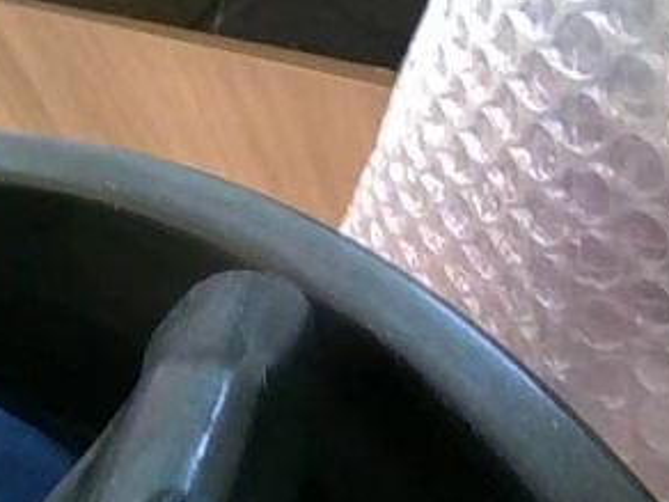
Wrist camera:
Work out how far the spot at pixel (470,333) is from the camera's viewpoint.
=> 0.10 metres
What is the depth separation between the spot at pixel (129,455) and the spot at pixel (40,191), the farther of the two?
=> 0.06 metres
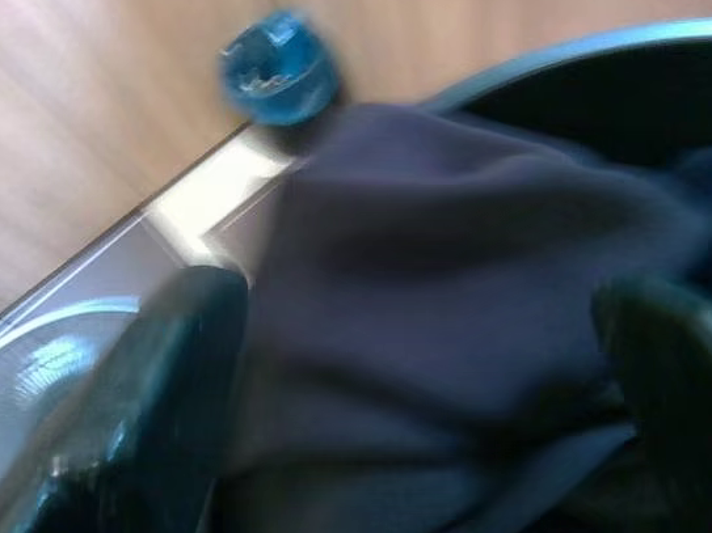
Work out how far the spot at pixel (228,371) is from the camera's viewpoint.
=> 0.09 metres
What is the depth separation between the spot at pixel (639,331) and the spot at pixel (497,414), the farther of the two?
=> 0.03 metres
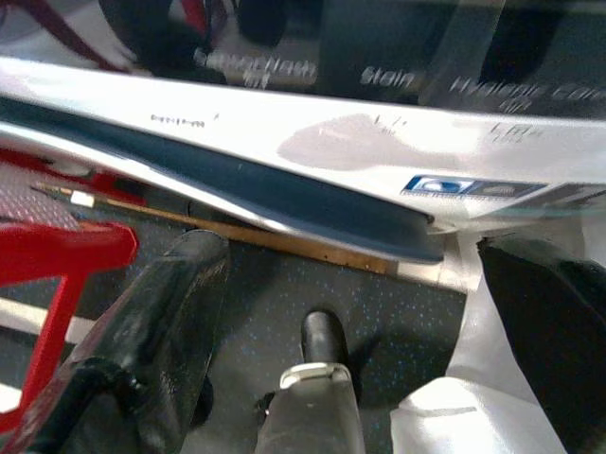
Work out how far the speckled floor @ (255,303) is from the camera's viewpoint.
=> 0.64 metres
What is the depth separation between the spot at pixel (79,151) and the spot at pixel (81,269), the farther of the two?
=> 0.40 metres
